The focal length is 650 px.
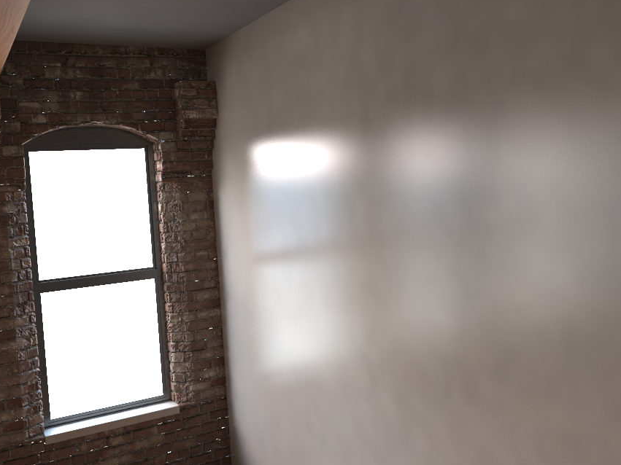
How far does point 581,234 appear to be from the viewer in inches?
83.7

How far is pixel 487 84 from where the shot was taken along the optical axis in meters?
2.43

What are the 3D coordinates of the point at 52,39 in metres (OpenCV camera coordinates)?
(-1.73, -1.30, 4.32)

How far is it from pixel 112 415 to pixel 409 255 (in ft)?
9.78

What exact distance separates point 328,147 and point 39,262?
95.8 inches

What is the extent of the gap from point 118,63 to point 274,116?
1.39 metres

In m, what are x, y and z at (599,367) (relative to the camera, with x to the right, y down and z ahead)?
(0.94, 0.44, 2.12)

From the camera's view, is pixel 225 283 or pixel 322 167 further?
pixel 225 283

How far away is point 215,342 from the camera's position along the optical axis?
5113 mm

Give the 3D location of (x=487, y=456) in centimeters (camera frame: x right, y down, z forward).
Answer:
(71, 90, 263)

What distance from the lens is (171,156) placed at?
4833 mm

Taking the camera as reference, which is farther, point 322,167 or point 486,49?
point 322,167

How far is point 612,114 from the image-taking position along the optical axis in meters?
1.98

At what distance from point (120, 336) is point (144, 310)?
9.9 inches

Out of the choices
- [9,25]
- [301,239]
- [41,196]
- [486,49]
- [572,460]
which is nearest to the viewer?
[572,460]

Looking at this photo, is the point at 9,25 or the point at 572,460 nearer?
the point at 572,460

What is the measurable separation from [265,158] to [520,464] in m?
2.44

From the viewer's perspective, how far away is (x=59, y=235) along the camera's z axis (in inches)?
185

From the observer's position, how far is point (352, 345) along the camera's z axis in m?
3.45

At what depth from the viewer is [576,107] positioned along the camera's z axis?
6.87ft

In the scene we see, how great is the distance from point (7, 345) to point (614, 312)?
12.6ft

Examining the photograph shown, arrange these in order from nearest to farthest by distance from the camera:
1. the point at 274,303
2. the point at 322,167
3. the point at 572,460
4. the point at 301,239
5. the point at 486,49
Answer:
the point at 572,460
the point at 486,49
the point at 322,167
the point at 301,239
the point at 274,303

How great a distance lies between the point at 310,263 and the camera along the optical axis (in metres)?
3.77
